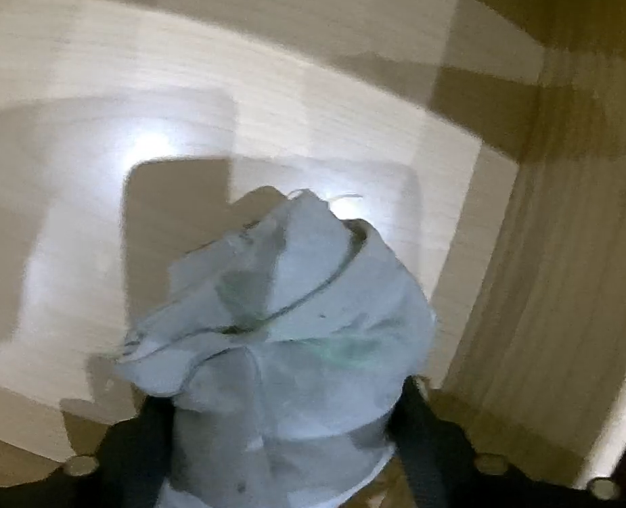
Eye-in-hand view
Input: Let me know the depth of the pale underwear near (287, 359). [m] Just the number.
Output: 0.087
Input: Give me the direct distance from the pale underwear near (287, 359) to the spot at (510, 320). [m] Just the number.
Output: 0.063
Input: Does the spot at (367, 412) lie beyond 0.2 metres of the camera? True or false?
Output: False.
